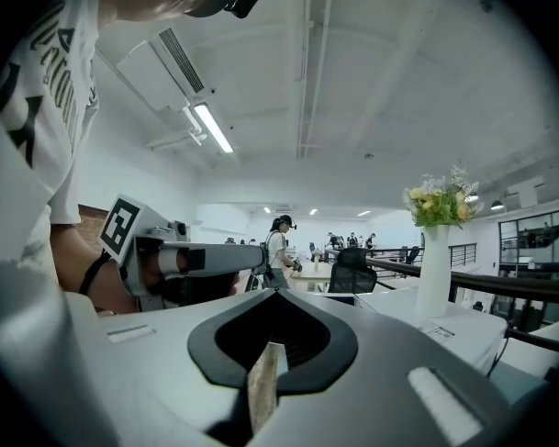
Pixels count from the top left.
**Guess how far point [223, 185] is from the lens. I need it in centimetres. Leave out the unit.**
358.6

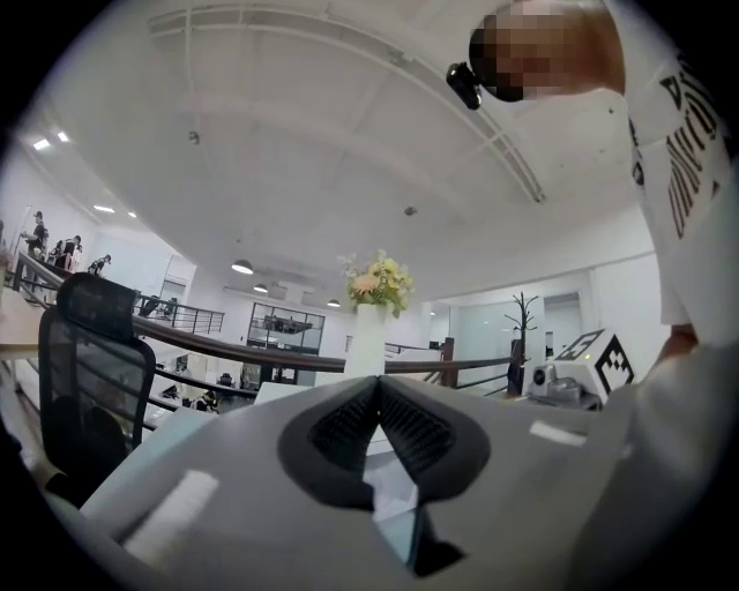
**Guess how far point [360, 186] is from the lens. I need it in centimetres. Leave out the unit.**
261.8

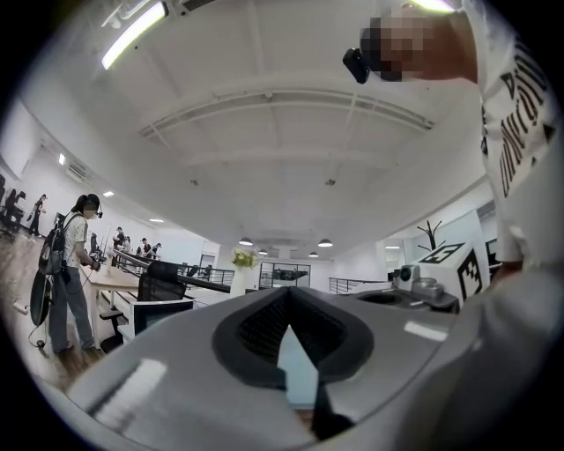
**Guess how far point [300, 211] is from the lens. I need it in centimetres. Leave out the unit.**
449.5

